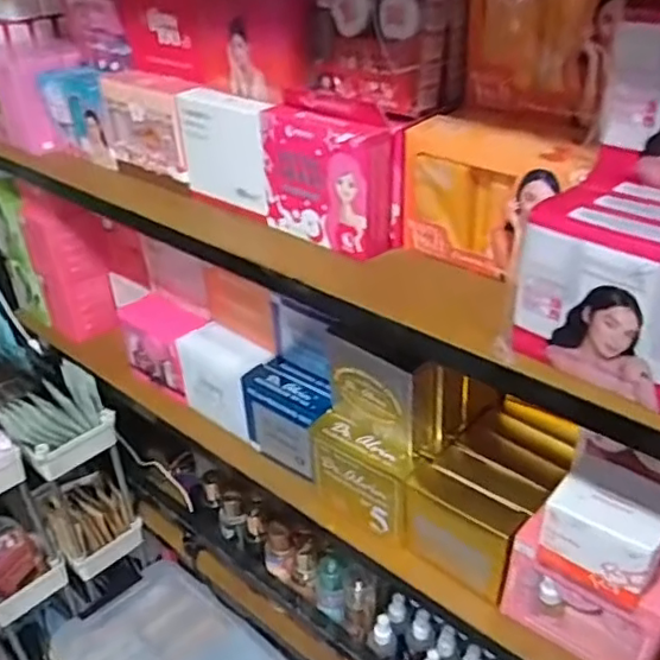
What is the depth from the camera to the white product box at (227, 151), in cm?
74.5
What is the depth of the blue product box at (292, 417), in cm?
88.2
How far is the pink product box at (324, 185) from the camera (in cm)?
66.9
